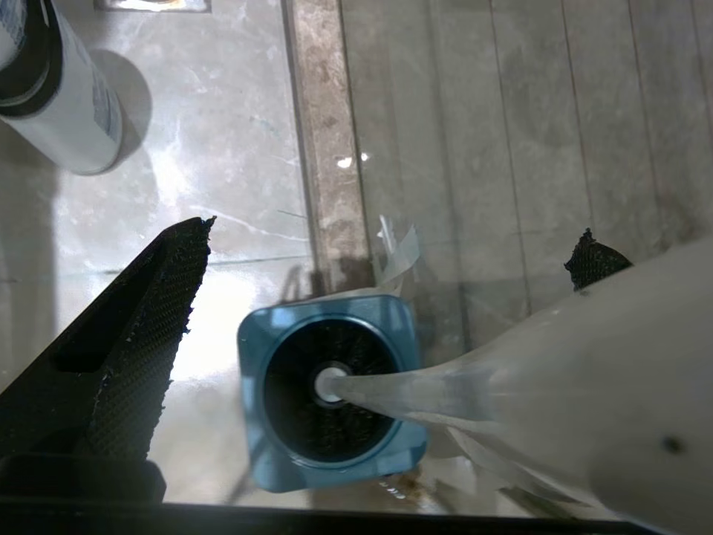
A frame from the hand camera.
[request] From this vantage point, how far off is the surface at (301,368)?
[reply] Around 26.6cm.
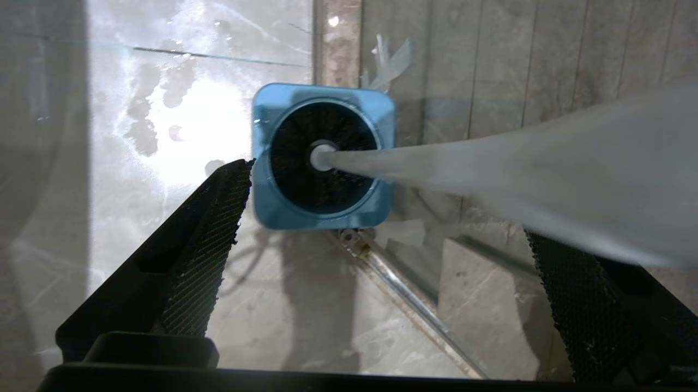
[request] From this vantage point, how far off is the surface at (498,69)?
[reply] Around 44.8cm.
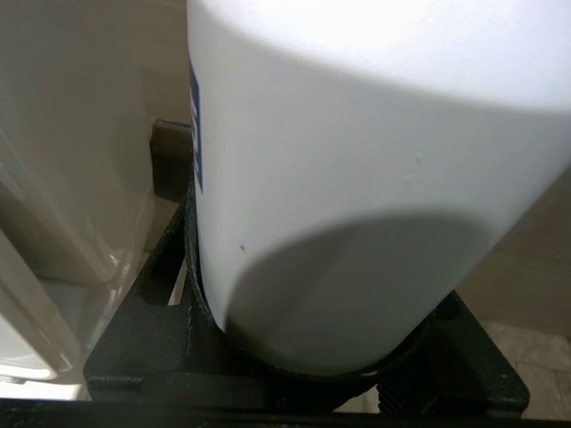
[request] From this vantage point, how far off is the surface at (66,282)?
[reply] Around 33.2cm.
